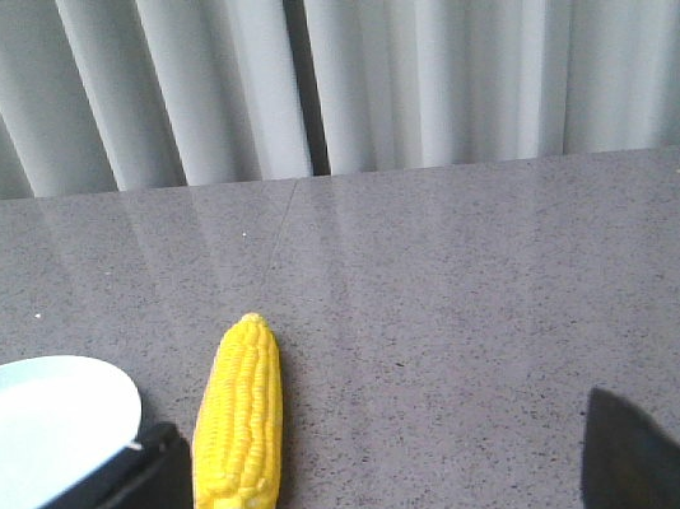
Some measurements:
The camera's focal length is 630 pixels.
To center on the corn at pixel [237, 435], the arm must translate left.
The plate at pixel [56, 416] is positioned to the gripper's left.
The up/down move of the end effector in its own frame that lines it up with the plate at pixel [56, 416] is 16 centimeters down.
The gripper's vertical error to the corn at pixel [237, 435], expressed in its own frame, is 12 centimeters down.
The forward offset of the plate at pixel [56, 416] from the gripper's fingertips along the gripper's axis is 27 centimeters.
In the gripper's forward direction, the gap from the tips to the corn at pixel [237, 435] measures 19 centimeters.
